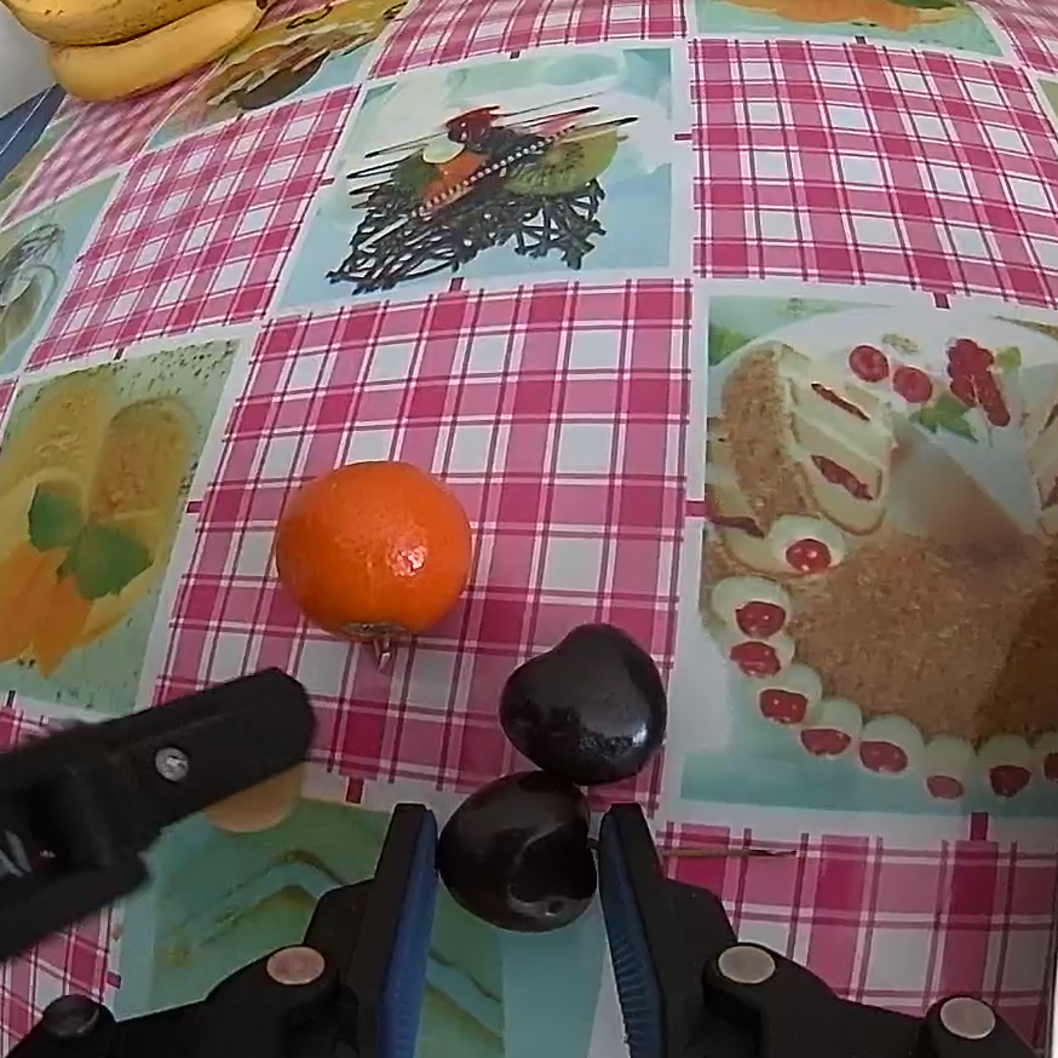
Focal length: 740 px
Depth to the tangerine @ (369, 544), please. ~126mm
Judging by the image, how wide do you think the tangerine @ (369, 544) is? ~37mm
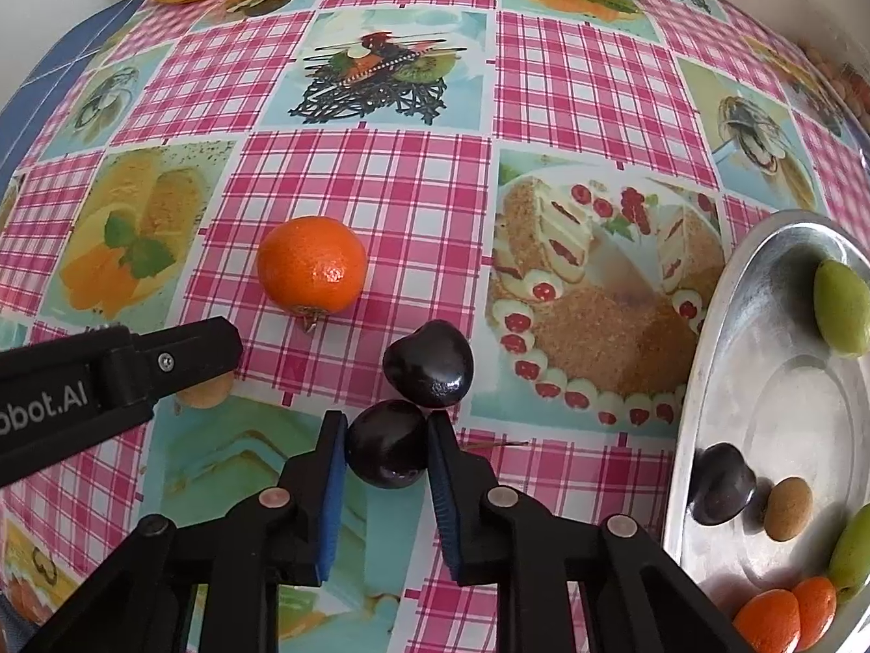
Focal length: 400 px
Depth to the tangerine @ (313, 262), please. ~120mm
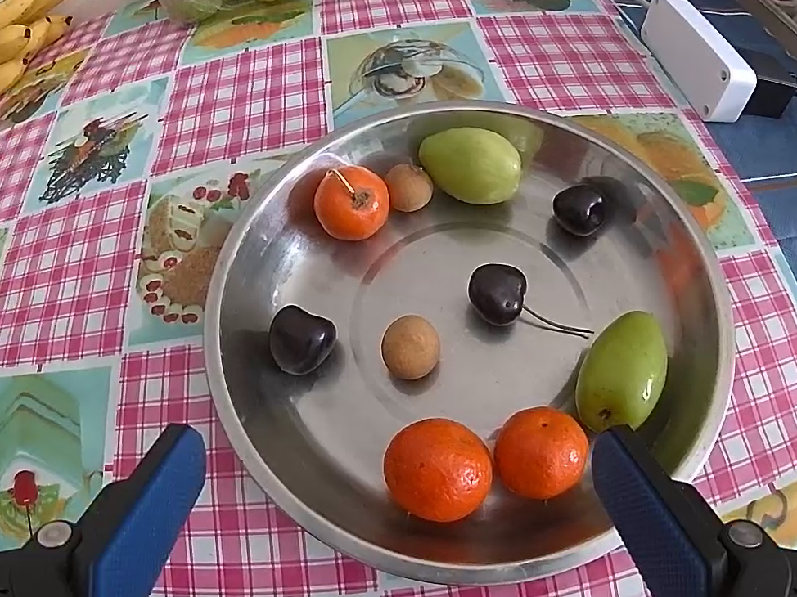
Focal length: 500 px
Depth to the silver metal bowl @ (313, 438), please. ~205mm
